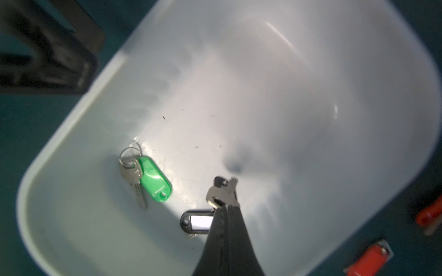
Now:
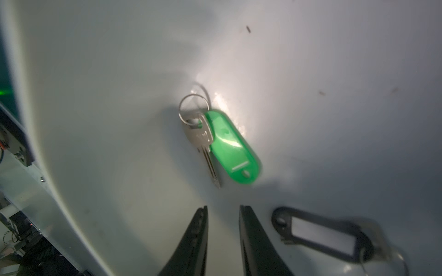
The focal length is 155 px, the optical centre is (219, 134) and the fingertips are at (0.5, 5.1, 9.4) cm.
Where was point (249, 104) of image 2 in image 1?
[164, 152]
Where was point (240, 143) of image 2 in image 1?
[160, 175]
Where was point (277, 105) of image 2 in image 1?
[179, 153]
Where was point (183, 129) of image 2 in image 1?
[119, 170]
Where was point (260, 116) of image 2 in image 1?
[171, 159]
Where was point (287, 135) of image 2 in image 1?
[185, 169]
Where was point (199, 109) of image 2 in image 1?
[133, 156]
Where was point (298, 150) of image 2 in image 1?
[190, 177]
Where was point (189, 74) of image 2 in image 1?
[129, 136]
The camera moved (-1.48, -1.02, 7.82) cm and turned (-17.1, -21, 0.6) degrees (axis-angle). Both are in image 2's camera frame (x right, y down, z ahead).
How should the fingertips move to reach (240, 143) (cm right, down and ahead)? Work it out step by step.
In image 1: (160, 175)
Lens distortion: small, but non-square pixels can throw off triangulation
Depth by eye ≈ 9.2 cm
Right of the camera = (x - centre x) · depth / focal length = (240 - 219) · 9.2 / 155 = 1.2 cm
Down from the camera = (y - centre y) · depth / focal length = (143 - 134) · 9.2 / 155 = 0.5 cm
From the fingertips = (right, down, depth) - fingertips = (1.2, 0.5, 9.2) - (0.5, 5.1, 9.4) = (0.7, -4.6, -0.2) cm
Between the fingers? no
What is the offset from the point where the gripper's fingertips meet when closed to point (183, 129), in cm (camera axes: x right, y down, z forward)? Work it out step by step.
In image 1: (119, 170)
Lens distortion: small
Corrected for the turn = (119, 170) rotated by (17.1, 21, -0.6) degrees = (188, 122)
Parallax in y = 122 - 129 = -7 px, too small to triangulate
Depth by eye ≈ 10.4 cm
Right of the camera = (x - centre x) · depth / focal length = (183 - 219) · 10.4 / 155 = -2.4 cm
Down from the camera = (y - centre y) · depth / focal length = (129 - 134) · 10.4 / 155 = -0.3 cm
From the fingertips = (right, down, depth) - fingertips = (-2.4, -0.3, 10.4) - (0.5, 5.1, 9.4) = (-2.9, -5.4, 1.0) cm
Between the fingers? no
